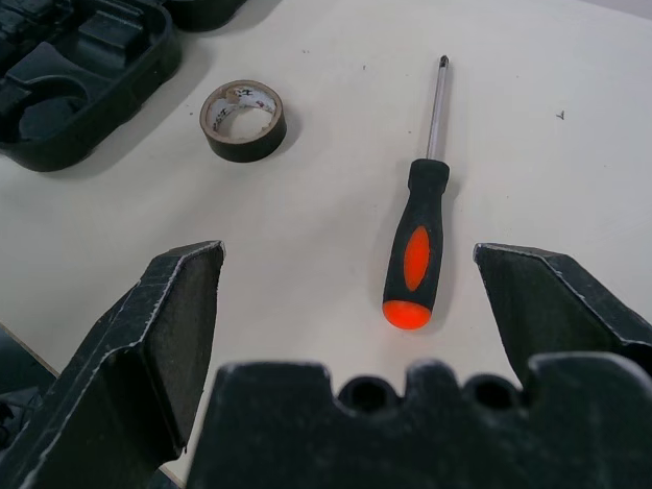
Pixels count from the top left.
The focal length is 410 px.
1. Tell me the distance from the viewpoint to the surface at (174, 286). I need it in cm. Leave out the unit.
7.0
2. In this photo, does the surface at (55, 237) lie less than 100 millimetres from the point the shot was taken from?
no
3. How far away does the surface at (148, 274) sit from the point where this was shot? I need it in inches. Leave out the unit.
2.8
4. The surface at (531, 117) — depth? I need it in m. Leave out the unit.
0.260
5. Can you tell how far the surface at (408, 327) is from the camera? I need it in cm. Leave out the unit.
18.9
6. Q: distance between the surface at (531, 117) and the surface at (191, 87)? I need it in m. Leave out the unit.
0.228
